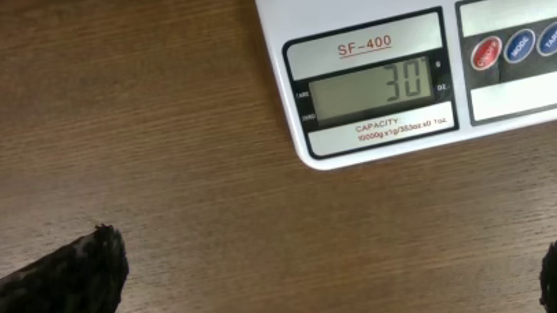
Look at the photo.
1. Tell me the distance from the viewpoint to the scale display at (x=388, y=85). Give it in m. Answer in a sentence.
The estimated depth of the scale display at (x=388, y=85) from the camera is 0.194 metres.
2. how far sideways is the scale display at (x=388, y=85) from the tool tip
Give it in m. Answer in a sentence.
For the fingers to line up with the scale display at (x=388, y=85), the hand should shift 0.020 metres to the right.
